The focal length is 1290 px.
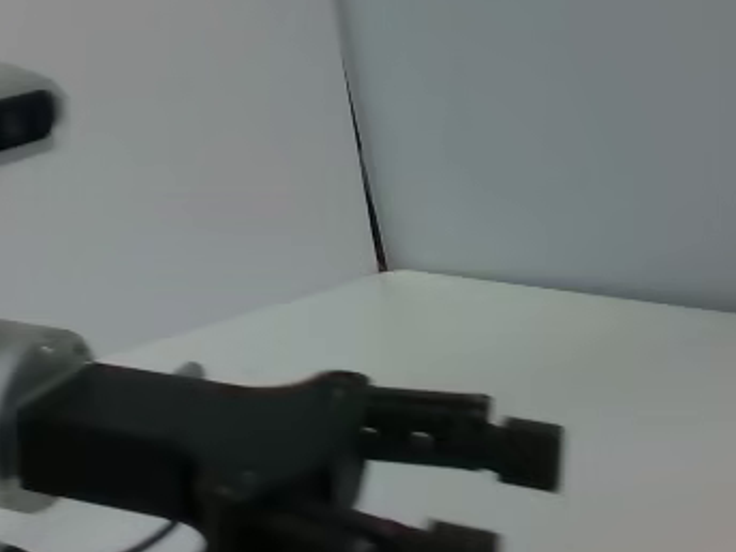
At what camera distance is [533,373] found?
0.700 metres

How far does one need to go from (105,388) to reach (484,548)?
13.0 centimetres

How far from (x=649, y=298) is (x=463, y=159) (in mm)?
173

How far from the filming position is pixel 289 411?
15.27 inches

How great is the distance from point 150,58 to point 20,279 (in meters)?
0.175

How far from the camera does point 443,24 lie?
860 mm

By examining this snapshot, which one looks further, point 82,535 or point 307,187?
point 307,187

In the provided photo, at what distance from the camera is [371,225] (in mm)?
1003

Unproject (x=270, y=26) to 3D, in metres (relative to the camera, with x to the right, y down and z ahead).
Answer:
(-0.070, -0.180, 0.932)

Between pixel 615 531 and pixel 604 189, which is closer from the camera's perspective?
pixel 615 531

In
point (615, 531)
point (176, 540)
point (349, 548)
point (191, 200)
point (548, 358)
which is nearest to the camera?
point (349, 548)

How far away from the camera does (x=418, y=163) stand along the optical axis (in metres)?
0.936

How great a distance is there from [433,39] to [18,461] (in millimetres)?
550

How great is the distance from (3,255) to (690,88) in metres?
0.447

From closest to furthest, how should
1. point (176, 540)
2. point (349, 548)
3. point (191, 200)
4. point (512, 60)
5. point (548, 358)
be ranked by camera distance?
1. point (349, 548)
2. point (176, 540)
3. point (548, 358)
4. point (512, 60)
5. point (191, 200)

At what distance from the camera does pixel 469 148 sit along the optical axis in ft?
2.895

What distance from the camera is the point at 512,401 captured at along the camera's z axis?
2.166ft

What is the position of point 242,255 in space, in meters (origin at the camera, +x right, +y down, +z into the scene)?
(-0.092, -0.015, 0.944)

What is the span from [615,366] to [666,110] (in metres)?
0.151

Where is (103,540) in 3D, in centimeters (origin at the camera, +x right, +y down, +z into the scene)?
(-11.8, 11.8, 57.7)

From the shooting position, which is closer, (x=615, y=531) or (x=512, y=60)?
(x=615, y=531)

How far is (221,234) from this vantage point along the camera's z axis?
932 millimetres

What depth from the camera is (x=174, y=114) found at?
0.900 m
